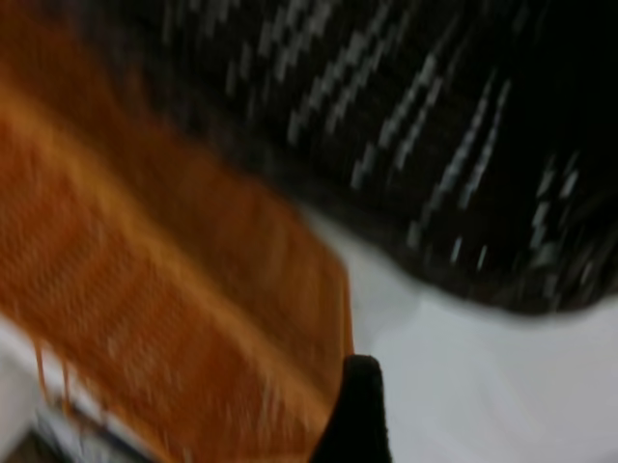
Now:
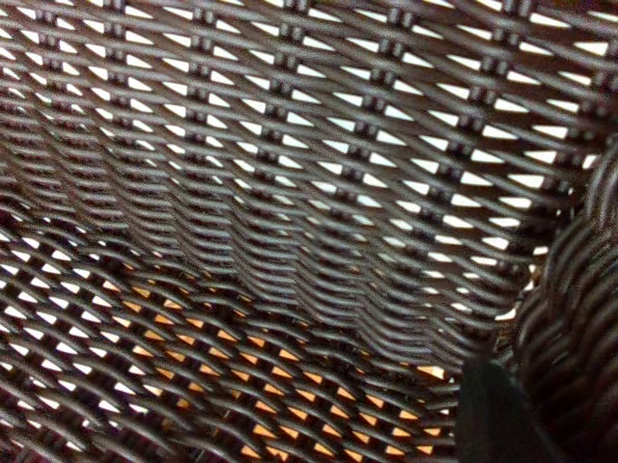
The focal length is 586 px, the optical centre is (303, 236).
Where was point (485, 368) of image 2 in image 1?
on the gripper
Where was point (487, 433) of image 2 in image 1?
on the gripper
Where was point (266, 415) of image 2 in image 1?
out of view
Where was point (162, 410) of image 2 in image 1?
out of view
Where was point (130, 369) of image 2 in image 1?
out of view
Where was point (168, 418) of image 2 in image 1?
out of view
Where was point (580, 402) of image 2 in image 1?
on the gripper
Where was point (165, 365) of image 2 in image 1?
out of view
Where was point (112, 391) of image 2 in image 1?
out of view
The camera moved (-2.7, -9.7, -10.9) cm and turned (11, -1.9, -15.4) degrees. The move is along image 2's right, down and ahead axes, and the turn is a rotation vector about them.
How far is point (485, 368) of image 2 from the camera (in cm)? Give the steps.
In image 1: it moves with the camera, so can't triangulate
Depth by eye ≈ 11.5 cm
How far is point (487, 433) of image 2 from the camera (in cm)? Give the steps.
In image 1: it moves with the camera, so can't triangulate
Depth by eye ≈ 9.3 cm
